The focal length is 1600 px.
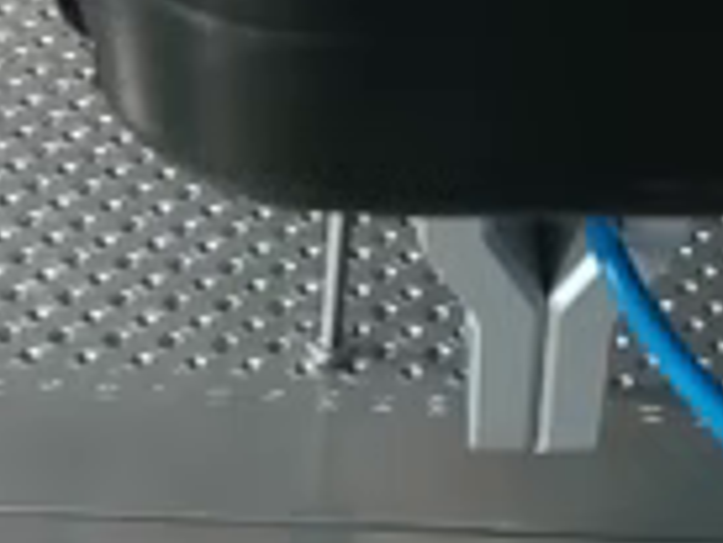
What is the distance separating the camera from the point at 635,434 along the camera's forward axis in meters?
0.578

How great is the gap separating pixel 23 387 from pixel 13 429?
2.0 centimetres

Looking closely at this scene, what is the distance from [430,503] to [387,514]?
1.6cm

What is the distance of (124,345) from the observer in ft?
1.946

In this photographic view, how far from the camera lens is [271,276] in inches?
24.48

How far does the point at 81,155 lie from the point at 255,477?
0.583 feet

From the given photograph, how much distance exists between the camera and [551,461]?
567 mm

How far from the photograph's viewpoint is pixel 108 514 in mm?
540

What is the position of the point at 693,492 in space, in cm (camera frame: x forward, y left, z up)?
(56.2, -11.8, -7.9)

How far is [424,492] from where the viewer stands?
0.555m

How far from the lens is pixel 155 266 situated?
62.3 centimetres

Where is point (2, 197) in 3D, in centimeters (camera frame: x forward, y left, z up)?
(64.4, 14.2, 2.9)

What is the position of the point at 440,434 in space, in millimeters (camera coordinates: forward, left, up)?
(573, -28, -59)

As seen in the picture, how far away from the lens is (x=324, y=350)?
593 mm

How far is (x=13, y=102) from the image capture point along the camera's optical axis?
682 mm
